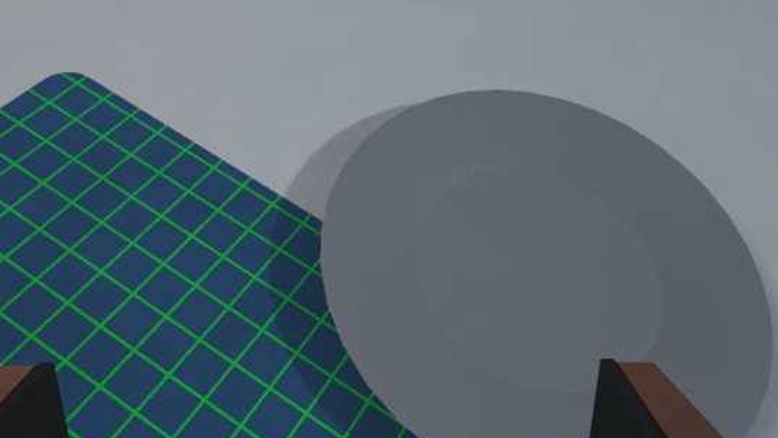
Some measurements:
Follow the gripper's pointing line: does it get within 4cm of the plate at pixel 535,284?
no
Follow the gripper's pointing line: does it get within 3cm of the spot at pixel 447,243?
no
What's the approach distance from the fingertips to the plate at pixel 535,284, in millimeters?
Roughly 150mm.
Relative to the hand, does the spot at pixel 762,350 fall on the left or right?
Right, as far as I can tell.
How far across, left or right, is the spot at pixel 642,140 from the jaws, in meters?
0.140m right to line up with the spot at pixel 642,140.
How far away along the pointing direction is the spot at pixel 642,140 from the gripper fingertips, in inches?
Roughly 8.4in ahead of the tips.
